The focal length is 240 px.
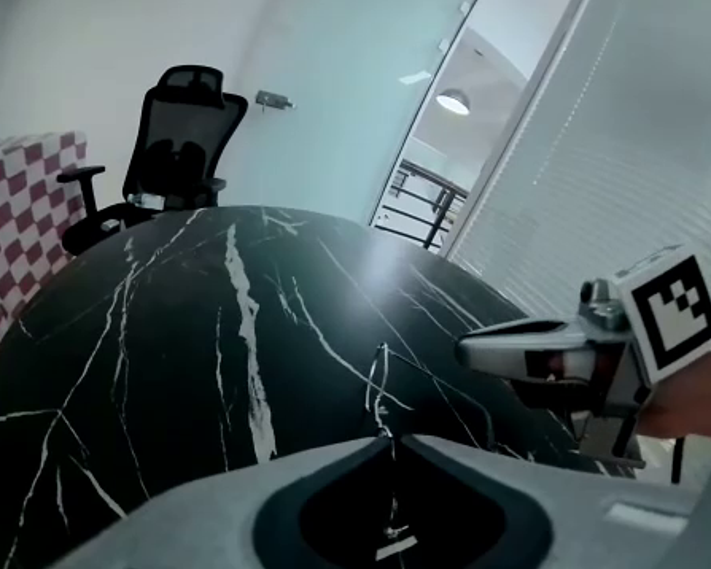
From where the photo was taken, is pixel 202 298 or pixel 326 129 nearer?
pixel 202 298

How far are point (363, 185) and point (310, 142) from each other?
0.440 meters

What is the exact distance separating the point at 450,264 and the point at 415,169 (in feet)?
5.426

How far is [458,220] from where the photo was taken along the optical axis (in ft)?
2.765

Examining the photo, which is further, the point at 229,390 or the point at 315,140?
the point at 315,140

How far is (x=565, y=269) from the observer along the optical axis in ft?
1.536

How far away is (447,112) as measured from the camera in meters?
2.204

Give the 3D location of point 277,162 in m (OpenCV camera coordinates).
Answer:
(-0.487, -0.750, 1.430)

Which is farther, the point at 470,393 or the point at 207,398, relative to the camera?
the point at 470,393

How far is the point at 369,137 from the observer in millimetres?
1476

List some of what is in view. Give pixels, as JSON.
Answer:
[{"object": "glasses", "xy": [380, 374]}, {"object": "checked cloth", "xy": [7, 215]}, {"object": "black office chair", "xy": [183, 135]}]

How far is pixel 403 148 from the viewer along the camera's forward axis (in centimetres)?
155.4

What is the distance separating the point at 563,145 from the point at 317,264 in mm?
754

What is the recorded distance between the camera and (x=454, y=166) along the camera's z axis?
2514mm

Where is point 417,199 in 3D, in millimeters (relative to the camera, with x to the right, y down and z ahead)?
(554, -803, 2155)

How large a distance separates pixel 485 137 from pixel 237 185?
2635 mm

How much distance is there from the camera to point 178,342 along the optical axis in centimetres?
17.0

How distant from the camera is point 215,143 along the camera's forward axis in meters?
1.034
